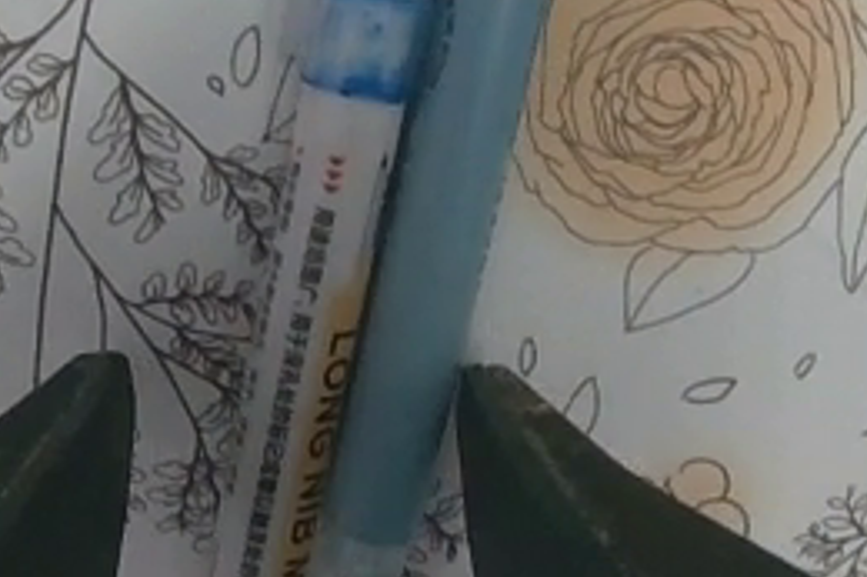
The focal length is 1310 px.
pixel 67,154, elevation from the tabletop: 0 millimeters
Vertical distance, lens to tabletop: 144 millimeters
